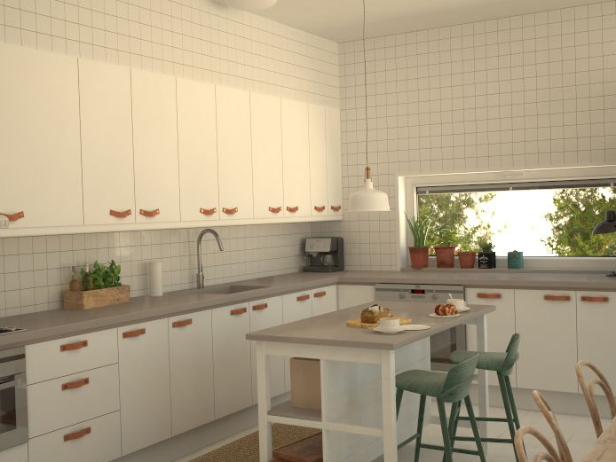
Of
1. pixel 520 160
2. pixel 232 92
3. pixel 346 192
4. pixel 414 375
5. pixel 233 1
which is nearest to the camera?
pixel 414 375

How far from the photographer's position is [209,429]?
4941 millimetres

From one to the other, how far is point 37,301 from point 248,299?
4.55 ft

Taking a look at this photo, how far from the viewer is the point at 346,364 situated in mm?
3879

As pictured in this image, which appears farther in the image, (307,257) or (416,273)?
(307,257)

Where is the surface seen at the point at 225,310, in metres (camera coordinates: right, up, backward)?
(-0.52, -0.51, -5.01)

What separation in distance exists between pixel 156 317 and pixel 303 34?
288 cm

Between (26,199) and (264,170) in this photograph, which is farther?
(264,170)

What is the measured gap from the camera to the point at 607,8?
5644 mm

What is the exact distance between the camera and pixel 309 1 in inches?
213

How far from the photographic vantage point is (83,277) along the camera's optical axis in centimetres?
453

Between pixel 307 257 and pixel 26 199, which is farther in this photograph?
pixel 307 257

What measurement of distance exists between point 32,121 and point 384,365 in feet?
7.07

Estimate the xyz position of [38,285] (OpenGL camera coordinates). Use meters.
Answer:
(-1.52, -0.31, -4.45)

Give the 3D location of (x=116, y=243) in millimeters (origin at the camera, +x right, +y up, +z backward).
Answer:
(-1206, -78, -4968)

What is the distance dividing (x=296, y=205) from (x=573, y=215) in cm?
213

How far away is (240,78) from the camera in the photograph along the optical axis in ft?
18.3

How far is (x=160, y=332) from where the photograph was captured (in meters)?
4.48

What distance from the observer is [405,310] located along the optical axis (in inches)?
178

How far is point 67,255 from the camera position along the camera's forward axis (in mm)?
4626

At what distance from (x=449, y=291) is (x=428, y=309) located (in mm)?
1208

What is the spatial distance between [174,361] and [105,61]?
5.79 ft

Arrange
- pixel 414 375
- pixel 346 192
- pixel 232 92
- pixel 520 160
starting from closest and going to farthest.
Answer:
1. pixel 414 375
2. pixel 232 92
3. pixel 520 160
4. pixel 346 192
